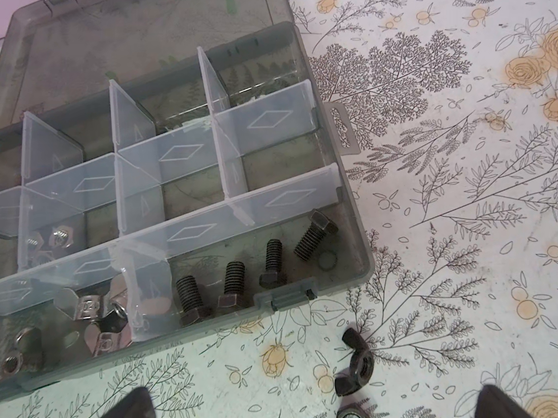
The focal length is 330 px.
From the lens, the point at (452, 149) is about 0.25 m away.
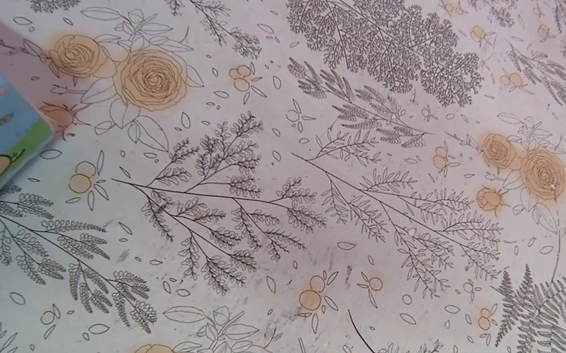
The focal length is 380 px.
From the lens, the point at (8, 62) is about 0.27 m away.
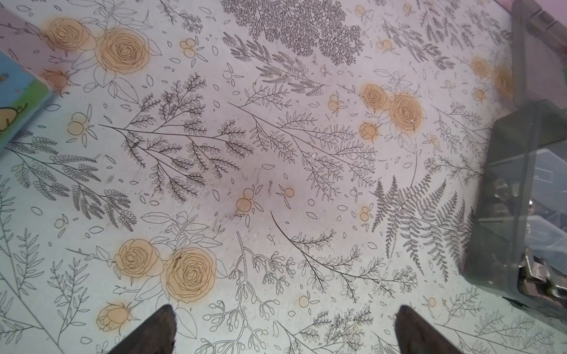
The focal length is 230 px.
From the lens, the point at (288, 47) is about 0.24 m away.
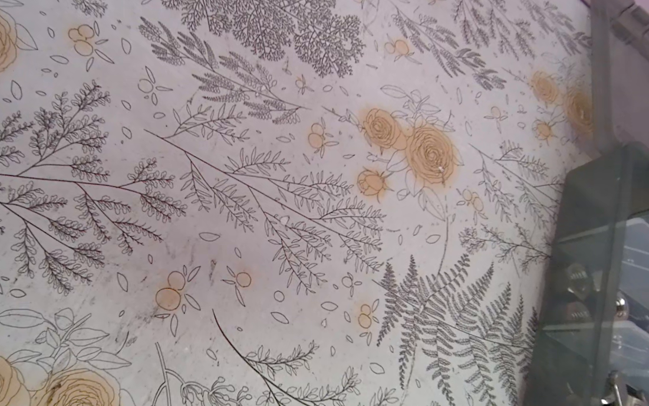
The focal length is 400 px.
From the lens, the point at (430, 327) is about 0.26 m away.
